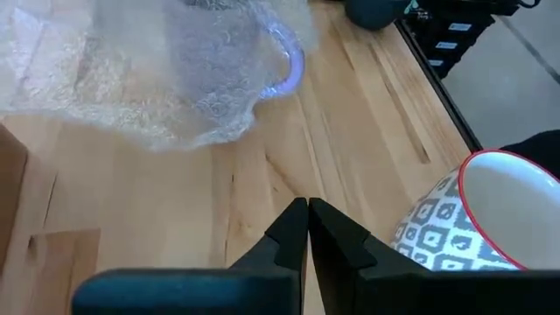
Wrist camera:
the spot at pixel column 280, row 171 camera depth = 11.1 inches
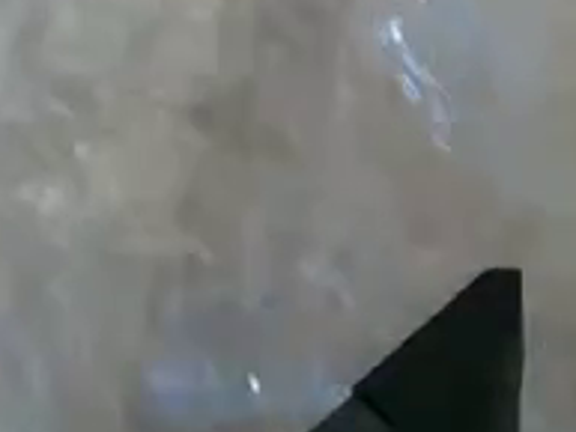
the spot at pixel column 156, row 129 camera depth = 4.9 inches
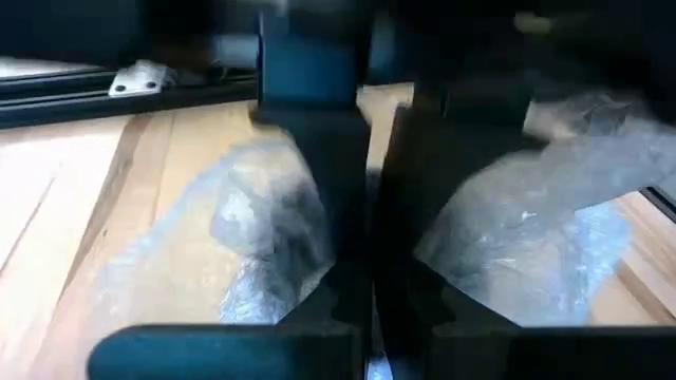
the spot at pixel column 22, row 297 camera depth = 7.8 inches
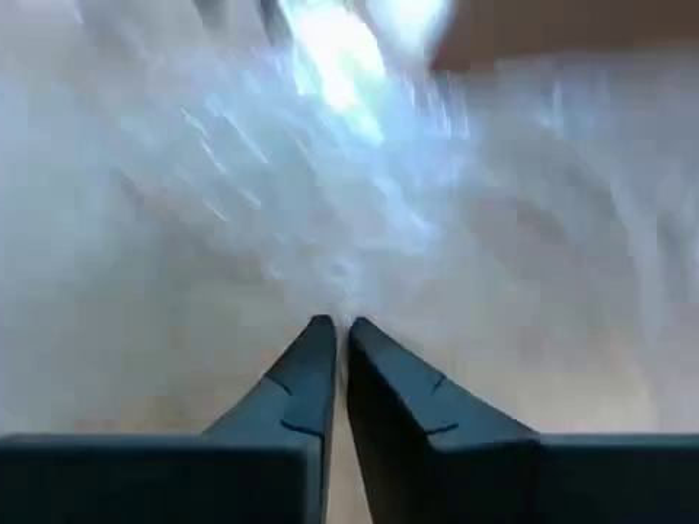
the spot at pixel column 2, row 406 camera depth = 6.1 inches
